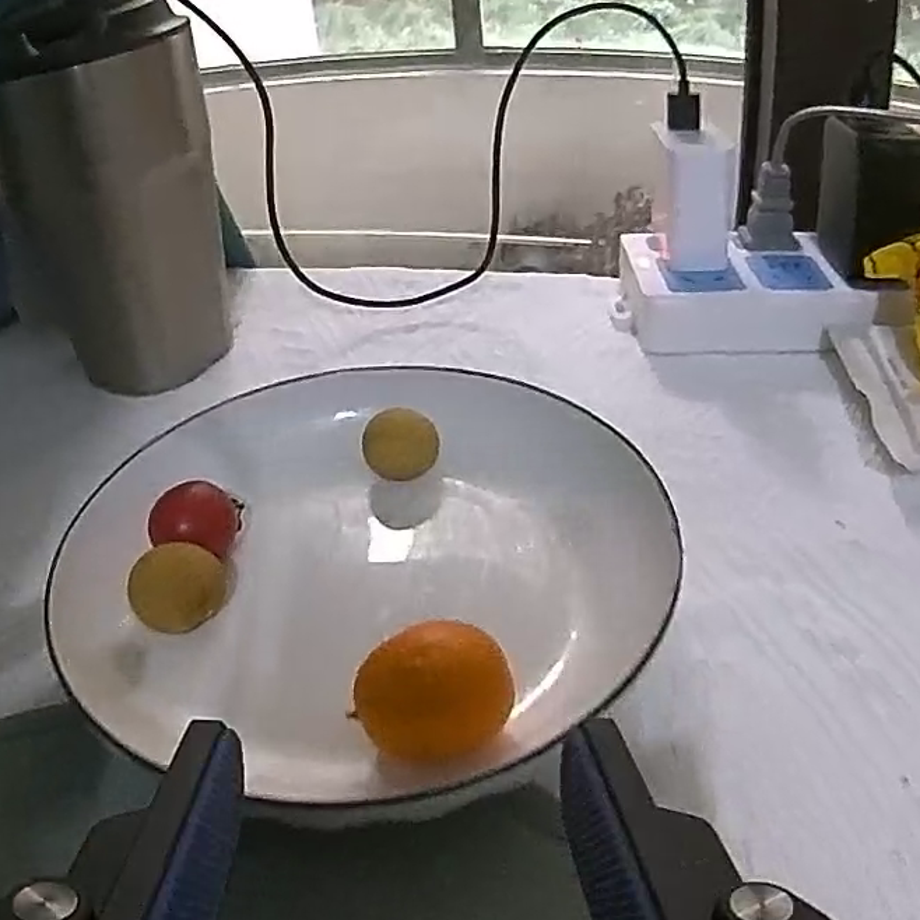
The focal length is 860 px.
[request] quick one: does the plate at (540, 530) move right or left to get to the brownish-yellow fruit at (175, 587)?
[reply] left
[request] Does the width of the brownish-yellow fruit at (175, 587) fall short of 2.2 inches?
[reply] Yes
